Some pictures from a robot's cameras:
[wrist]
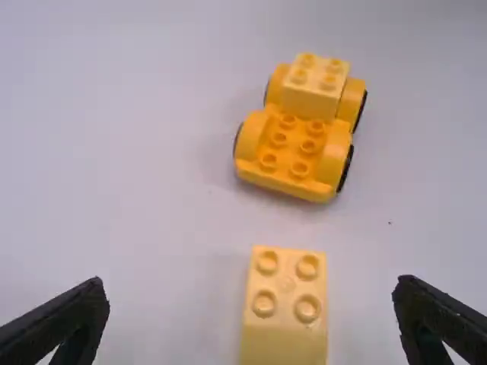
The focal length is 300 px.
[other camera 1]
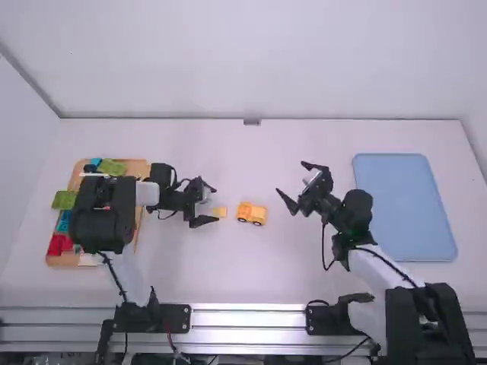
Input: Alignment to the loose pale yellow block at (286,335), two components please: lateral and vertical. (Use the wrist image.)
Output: 1.3 centimeters right, then 2.4 centimeters down
